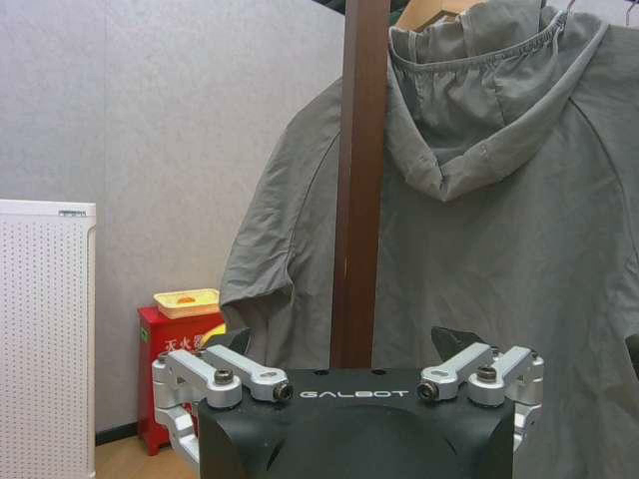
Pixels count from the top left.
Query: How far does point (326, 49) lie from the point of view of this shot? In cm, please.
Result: About 219.2cm from the camera.
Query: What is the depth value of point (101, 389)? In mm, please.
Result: I'd estimate 1616mm.
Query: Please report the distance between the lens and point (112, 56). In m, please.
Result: I'd say 1.543m.
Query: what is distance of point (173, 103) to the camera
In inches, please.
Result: Point (173, 103) sits about 67.1in away.
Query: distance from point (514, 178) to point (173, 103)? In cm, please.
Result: About 167.8cm.
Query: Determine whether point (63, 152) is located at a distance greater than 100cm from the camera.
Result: yes
